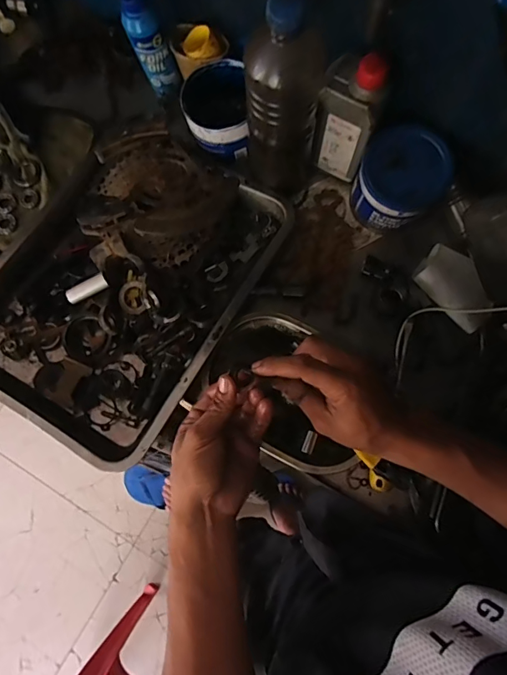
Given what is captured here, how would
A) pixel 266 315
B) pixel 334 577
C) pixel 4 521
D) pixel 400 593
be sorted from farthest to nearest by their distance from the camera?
1. pixel 4 521
2. pixel 266 315
3. pixel 334 577
4. pixel 400 593

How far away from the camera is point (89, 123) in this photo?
0.655 m

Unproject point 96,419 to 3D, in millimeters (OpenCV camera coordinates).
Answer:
(-188, 98, 529)

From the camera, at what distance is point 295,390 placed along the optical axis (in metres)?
0.428

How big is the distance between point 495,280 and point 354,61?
30.1 centimetres

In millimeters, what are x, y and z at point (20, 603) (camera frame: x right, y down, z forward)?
(-686, 785, 1307)

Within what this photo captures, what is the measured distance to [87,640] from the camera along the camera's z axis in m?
1.279

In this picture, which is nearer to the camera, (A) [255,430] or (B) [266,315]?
(A) [255,430]

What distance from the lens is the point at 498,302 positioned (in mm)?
558

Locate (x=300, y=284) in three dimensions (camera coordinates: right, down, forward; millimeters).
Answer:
(63, -71, 591)

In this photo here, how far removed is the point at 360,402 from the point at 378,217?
0.273 meters

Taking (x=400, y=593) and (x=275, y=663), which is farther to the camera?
(x=275, y=663)

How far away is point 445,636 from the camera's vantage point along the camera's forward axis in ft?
0.924

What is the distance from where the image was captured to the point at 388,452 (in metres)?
0.408

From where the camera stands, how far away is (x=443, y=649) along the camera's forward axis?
0.274 meters

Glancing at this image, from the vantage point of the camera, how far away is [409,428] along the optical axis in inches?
15.99

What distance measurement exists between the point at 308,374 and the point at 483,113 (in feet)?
1.152

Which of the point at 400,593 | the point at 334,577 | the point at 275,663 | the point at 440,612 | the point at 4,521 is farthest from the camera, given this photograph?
the point at 4,521

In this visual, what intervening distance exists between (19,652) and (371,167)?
1.566 metres

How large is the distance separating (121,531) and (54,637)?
340mm

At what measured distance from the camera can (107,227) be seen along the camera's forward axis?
50.9 centimetres

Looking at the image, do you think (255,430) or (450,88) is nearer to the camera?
(255,430)

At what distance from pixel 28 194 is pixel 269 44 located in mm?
417
